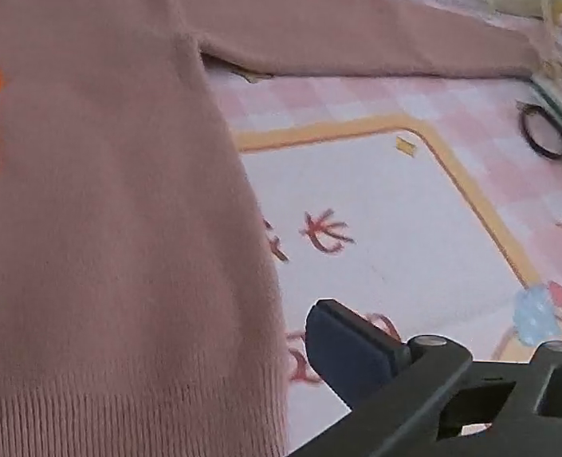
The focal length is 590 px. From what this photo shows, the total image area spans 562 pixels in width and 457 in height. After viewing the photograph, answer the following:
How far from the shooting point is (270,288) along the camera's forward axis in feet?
0.854

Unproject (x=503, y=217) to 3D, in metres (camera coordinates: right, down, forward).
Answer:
(0.131, -0.004, 0.331)

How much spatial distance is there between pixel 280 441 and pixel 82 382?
7.9cm

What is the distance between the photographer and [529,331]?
0.920ft

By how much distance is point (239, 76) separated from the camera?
0.379 metres

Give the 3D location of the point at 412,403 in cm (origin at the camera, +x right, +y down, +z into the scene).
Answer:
(1.9, 2.4, 7.9)

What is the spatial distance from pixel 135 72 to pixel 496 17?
349mm

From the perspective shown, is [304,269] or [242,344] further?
[304,269]

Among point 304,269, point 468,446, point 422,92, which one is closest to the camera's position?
point 468,446

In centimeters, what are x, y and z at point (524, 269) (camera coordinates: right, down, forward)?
(13.5, 2.5, 30.7)

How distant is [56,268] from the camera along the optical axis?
24.8cm

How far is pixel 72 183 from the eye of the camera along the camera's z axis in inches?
11.11

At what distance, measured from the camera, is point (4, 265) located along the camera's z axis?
24.4cm

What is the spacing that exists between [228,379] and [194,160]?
125 millimetres

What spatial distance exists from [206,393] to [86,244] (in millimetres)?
91

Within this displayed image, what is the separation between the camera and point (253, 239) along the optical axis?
0.277 meters

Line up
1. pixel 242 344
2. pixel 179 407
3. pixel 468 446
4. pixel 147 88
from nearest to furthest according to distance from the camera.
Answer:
pixel 468 446, pixel 179 407, pixel 242 344, pixel 147 88

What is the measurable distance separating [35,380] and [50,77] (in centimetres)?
20.4

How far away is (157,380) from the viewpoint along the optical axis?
0.223 meters

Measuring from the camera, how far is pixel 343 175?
0.331 metres

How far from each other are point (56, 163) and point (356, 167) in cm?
16.5

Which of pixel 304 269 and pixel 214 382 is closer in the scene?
pixel 214 382

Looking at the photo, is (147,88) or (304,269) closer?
(304,269)
